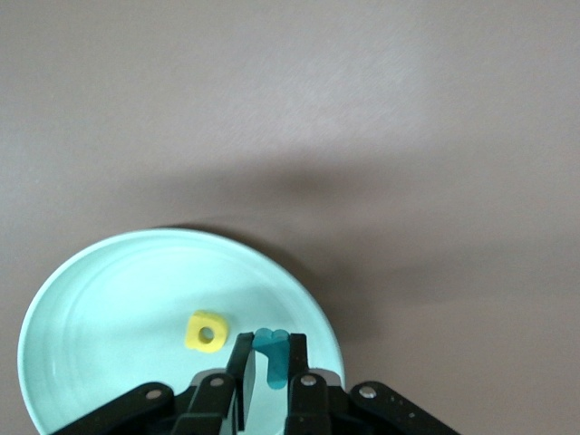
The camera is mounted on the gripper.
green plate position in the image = (109, 299)
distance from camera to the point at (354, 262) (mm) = 218
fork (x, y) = no fork visible
